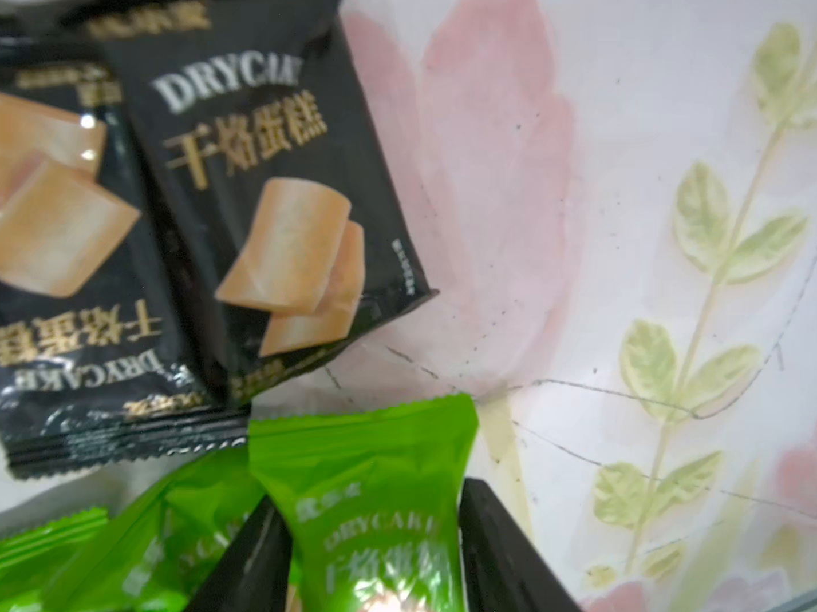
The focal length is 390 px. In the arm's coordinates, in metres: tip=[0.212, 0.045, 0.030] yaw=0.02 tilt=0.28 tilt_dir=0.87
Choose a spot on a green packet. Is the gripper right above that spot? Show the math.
Green packet: at (395, 574)
Where the gripper would land: (375, 506)
Error right in the image ≈ 0.002 m
Error up in the image ≈ -0.003 m
Image right, in the arm's axes = (cos(yaw), sin(yaw)) = (cos(0.02), sin(0.02)) = (1.000, 0.020)
Image up, in the arm's axes = (-sin(yaw), cos(yaw)) = (-0.020, 1.000)
Move = error right · image right + error up · image up = 0.002 · (1.000, 0.020) + (-0.003) · (-0.020, 1.000) = (0.002, -0.003) m
Target = tip + move = (0.212, 0.045) + (0.002, -0.003) = (0.214, 0.042) m
Distance to move = √(0.002² + (-0.003)²) = 0.004 m
Lined up (within 0.02 m)? 0.004 < 0.02, so yes
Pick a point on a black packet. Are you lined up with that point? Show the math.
Black packet: at (71, 329)
Where the gripper would land: (375, 506)
Error right in the image ≈ -0.060 m
Error up in the image ≈ 0.047 m
Image right, in the arm's axes = (cos(yaw), sin(yaw)) = (cos(0.02), sin(0.02)) = (1.000, 0.020)
Image up, in the arm's axes = (-sin(yaw), cos(yaw)) = (-0.020, 1.000)
Move = error right · image right + error up · image up = -0.060 · (1.000, 0.020) + 0.047 · (-0.020, 1.000) = (-0.061, 0.046) m
Target = tip + move = (0.212, 0.045) + (-0.061, 0.046) = (0.151, 0.091) m
Distance to move = √((-0.061)² + 0.046²) = 0.076 m
Lined up (within 0.02 m)? 0.076 ≥ 0.02, so no
